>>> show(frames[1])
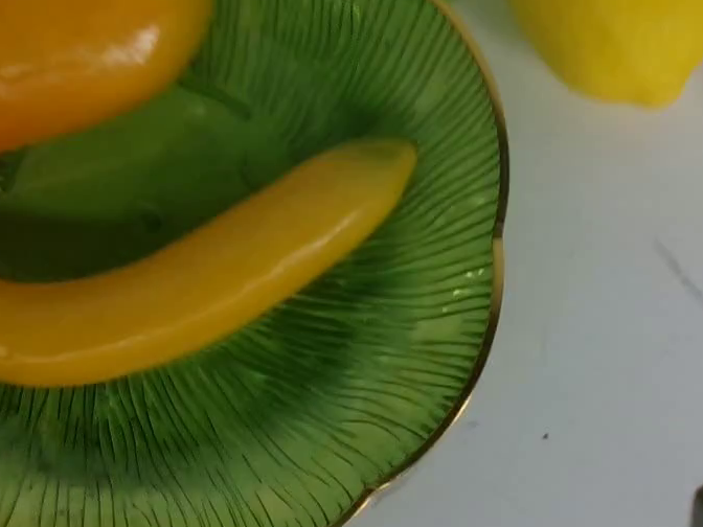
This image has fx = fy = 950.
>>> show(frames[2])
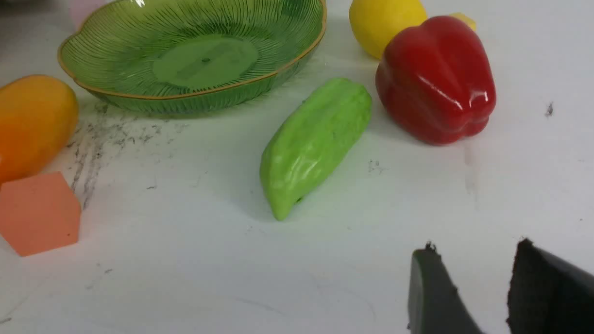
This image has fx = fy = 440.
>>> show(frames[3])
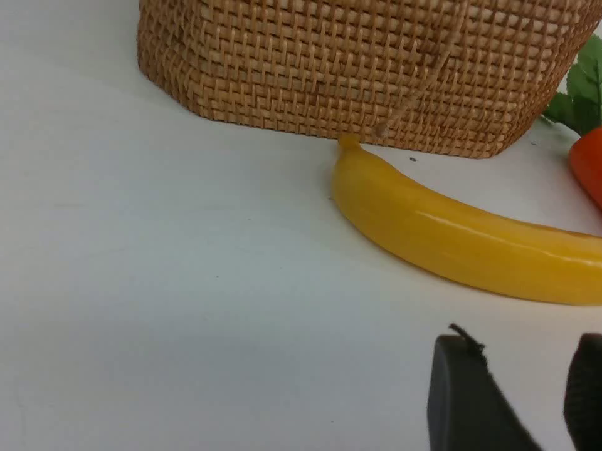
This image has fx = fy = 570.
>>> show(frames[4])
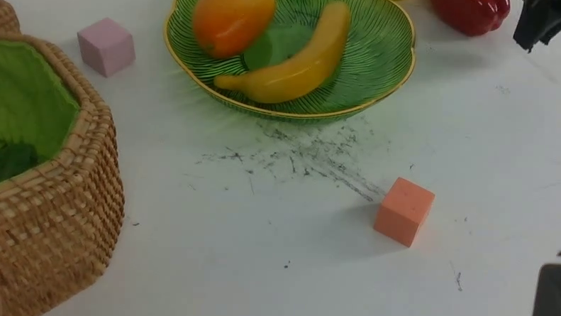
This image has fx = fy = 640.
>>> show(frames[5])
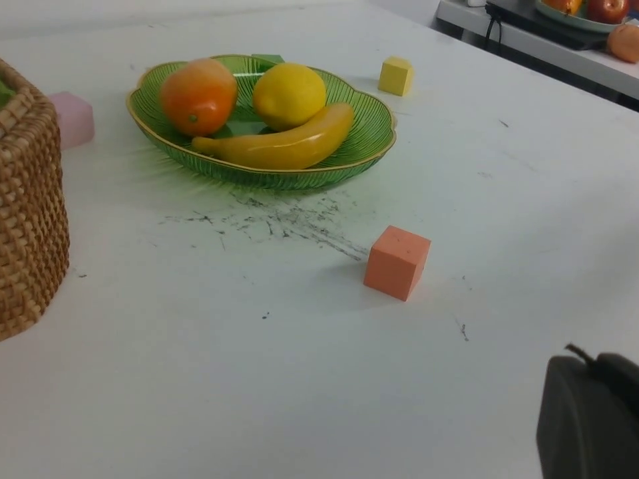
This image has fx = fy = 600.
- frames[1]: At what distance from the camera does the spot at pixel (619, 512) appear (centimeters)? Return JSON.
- {"result_cm": 31.0}
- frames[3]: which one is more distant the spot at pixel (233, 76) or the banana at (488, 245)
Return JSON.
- {"result": "spot at pixel (233, 76)"}
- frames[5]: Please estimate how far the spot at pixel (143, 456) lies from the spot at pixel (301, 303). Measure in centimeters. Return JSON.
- {"result_cm": 15.7}
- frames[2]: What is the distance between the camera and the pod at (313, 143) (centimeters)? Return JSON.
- {"result_cm": 27.6}
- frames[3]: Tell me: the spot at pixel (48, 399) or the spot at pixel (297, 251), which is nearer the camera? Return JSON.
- {"result": "spot at pixel (48, 399)"}
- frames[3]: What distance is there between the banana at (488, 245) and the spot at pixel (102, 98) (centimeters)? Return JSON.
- {"result_cm": 22.3}
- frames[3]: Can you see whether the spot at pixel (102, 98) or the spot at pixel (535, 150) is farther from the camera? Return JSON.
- {"result": "spot at pixel (535, 150)"}
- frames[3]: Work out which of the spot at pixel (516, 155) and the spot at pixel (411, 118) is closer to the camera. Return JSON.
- {"result": "spot at pixel (411, 118)"}
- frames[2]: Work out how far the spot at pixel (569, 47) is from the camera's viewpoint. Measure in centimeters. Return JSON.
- {"result_cm": 40.0}
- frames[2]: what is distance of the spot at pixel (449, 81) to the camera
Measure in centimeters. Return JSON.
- {"result_cm": 29.4}
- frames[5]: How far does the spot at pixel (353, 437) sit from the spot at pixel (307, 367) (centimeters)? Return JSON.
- {"result_cm": 5.7}
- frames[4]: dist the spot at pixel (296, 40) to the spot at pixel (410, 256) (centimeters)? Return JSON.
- {"result_cm": 28.1}
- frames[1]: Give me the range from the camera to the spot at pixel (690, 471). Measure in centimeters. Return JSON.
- {"result_cm": 30.9}
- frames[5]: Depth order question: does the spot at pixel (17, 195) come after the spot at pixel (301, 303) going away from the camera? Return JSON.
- {"result": false}
